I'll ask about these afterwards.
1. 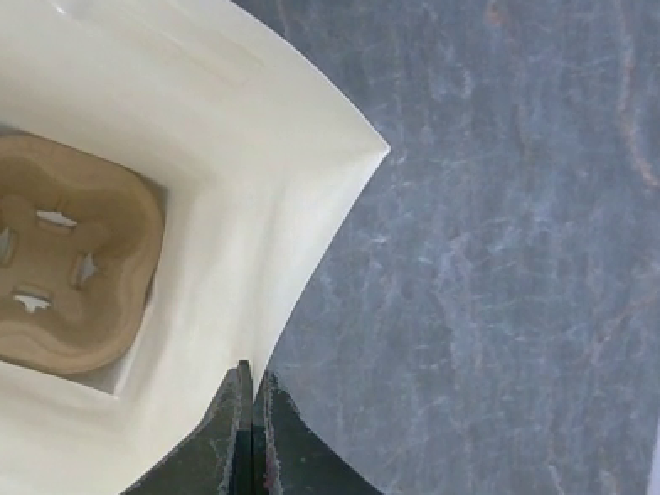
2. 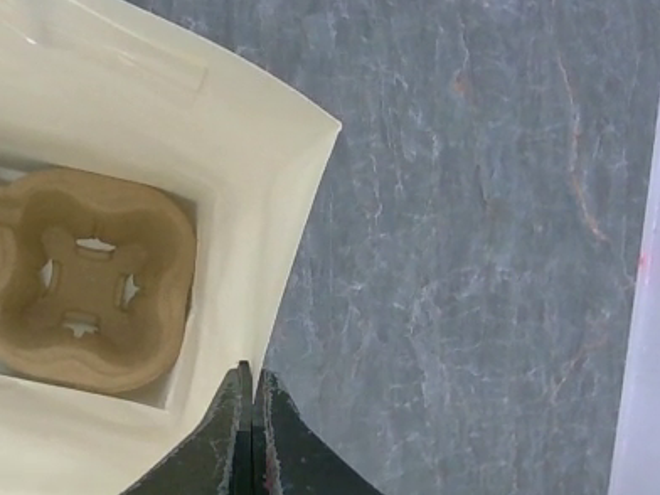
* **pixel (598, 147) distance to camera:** 0.661 m
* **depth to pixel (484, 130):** 0.580 m
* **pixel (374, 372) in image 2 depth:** 0.507 m
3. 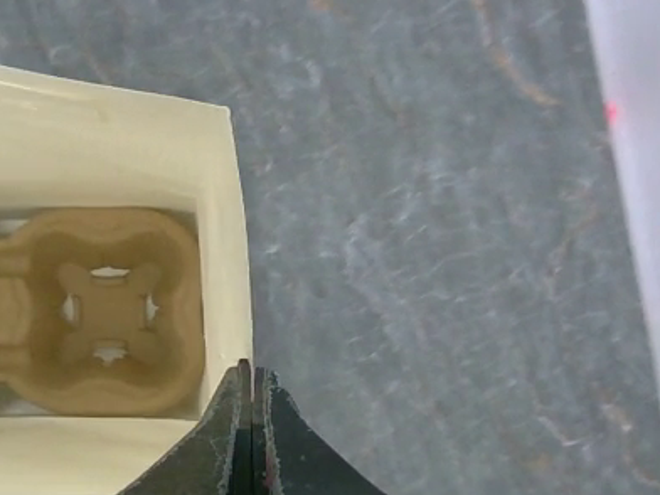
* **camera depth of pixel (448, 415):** 0.487 m
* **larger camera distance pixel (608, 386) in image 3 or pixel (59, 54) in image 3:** Pixel (608, 386) in image 3
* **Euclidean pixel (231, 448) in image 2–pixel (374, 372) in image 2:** 0.420 m
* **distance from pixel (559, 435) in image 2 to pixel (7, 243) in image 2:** 0.513 m
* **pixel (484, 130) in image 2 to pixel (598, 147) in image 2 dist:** 0.149 m
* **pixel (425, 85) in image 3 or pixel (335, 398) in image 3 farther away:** Pixel (425, 85) in image 3
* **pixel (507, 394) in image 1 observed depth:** 0.527 m
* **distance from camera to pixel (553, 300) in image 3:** 0.547 m
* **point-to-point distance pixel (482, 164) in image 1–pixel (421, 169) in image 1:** 0.056 m
